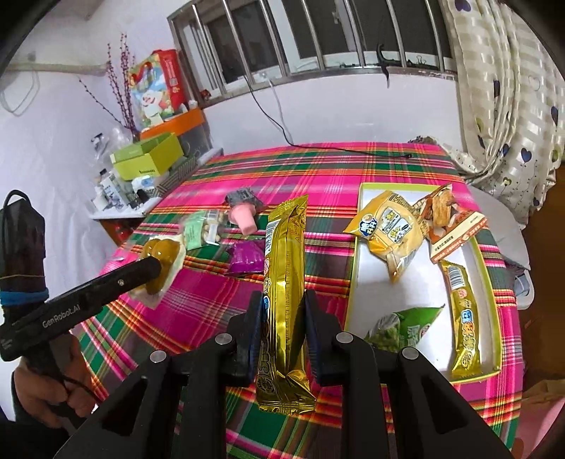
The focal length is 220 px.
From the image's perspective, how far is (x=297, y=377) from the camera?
3.39 inches

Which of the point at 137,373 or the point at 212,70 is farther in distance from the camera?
the point at 212,70

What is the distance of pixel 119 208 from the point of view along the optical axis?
67.2 cm

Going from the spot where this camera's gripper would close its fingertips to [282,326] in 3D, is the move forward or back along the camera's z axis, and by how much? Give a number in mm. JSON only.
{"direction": "back", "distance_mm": 31}

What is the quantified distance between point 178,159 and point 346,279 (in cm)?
73.8

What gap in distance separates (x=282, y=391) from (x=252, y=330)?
36 mm

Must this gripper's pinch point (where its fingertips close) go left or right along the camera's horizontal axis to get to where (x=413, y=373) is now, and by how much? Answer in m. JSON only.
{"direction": "right", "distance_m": 0.043}

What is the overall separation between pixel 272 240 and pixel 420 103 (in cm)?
74.8

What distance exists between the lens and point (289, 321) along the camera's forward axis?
9.9cm

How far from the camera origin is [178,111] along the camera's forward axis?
703 millimetres

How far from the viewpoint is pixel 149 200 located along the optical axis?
2.100 feet

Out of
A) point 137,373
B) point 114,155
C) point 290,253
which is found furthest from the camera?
point 114,155

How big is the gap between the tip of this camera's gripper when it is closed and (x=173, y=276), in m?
0.104

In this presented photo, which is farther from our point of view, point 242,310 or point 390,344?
point 242,310

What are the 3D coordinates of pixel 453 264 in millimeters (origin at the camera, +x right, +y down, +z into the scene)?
(192, 27, 186)

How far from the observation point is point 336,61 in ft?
1.816

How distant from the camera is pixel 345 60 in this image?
0.539m

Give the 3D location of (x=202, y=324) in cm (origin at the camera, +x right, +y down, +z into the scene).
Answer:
(-9.8, 10.4, 24.1)

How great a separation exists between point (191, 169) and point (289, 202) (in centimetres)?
73.6

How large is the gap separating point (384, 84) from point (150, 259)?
2.540 feet

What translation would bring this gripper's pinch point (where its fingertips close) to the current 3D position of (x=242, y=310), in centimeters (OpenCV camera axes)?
(-4.8, 4.7, 11.6)

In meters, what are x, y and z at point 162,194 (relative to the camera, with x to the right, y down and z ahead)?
(-0.398, -0.154, 0.636)

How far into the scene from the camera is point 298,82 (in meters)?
0.616

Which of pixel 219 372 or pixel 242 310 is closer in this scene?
pixel 219 372

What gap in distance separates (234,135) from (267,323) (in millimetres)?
921

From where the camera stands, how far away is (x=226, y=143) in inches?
35.31

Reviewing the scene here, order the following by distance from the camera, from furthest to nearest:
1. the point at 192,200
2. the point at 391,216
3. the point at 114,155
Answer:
the point at 114,155, the point at 192,200, the point at 391,216
